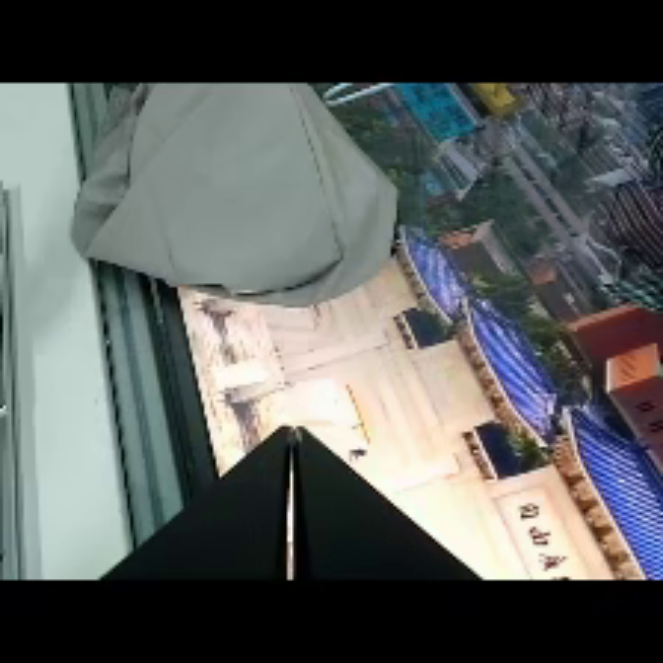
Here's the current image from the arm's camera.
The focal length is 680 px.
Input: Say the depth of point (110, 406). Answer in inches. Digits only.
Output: 22.2
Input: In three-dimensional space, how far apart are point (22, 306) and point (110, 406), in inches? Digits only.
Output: 6.6
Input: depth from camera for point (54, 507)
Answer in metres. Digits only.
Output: 0.519
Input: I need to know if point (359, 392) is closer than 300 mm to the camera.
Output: No.
